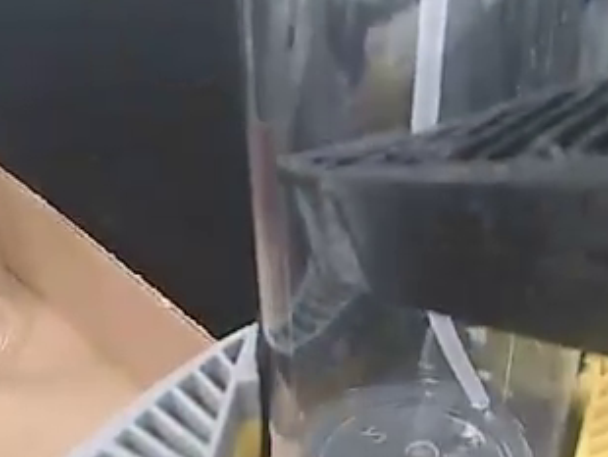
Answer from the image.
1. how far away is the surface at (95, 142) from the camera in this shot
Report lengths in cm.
Around 39.8 cm
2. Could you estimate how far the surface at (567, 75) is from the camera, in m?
Around 0.095 m
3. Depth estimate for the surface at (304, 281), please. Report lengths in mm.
Around 109 mm
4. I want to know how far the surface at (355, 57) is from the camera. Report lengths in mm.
Around 94 mm
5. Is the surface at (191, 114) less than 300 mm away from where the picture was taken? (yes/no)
No
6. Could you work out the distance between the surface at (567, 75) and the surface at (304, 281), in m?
Around 0.039 m
